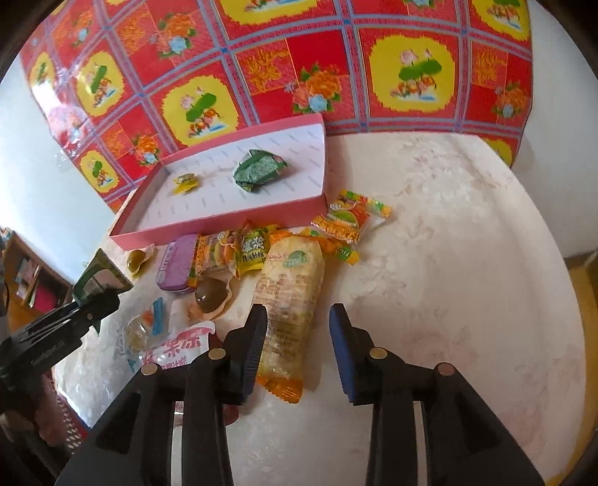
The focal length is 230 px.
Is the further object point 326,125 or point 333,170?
point 326,125

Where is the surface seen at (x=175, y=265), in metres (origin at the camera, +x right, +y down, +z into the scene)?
(-0.108, 0.014, 0.178)

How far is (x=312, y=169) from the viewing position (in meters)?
0.236

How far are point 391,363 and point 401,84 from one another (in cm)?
29.8

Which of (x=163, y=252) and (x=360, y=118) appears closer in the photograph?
(x=163, y=252)

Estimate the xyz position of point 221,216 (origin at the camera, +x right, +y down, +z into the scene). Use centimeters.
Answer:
(-6.6, -2.9, 18.4)

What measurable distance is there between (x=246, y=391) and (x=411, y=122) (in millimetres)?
337

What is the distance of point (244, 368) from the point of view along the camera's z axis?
0.068 meters

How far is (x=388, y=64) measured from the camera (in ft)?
0.625

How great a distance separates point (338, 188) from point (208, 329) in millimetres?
168

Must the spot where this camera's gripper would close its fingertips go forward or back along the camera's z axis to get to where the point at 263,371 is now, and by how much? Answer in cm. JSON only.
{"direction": "back", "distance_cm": 3.0}

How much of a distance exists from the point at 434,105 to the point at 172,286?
366 millimetres

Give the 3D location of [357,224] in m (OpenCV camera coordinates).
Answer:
(0.042, -0.018, 0.161)

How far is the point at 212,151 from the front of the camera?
31.2 cm

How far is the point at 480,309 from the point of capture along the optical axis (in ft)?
0.378

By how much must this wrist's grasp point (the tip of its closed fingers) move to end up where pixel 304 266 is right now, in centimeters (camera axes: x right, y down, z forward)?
(0.1, -2.7, 0.2)

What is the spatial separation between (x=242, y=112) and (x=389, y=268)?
0.883 ft

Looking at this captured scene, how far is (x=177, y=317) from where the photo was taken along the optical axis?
15.1 cm

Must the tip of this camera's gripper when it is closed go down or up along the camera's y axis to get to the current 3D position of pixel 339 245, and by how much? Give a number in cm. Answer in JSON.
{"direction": "up", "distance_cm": 4.0}

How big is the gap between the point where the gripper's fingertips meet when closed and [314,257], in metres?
0.034

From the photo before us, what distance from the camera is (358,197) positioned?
0.570 feet

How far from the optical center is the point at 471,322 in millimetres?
114

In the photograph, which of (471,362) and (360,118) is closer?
(471,362)

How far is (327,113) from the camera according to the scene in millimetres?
262

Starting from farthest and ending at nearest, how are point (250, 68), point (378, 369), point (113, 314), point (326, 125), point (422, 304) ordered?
point (326, 125), point (250, 68), point (113, 314), point (422, 304), point (378, 369)

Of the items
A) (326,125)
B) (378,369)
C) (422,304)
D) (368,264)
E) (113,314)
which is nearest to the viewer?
(378,369)

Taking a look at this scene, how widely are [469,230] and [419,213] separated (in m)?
0.046
